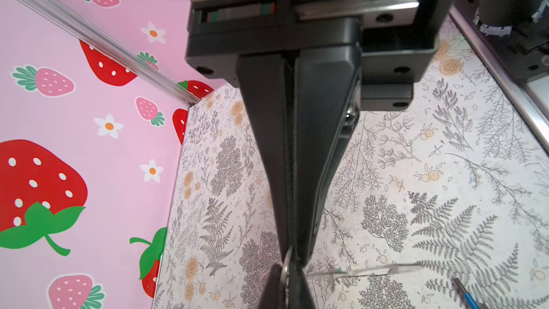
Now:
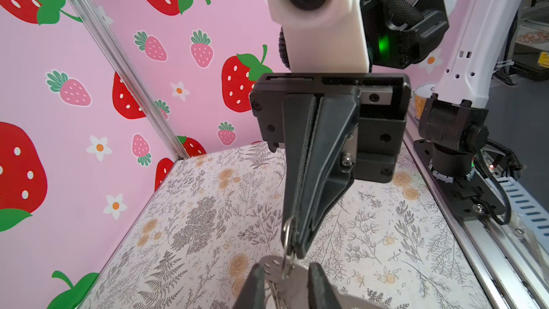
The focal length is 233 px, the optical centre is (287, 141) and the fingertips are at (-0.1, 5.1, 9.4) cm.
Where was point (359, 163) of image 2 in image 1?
[365, 102]
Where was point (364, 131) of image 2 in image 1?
[369, 65]
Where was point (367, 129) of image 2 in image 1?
[374, 63]
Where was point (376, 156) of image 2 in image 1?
[388, 88]
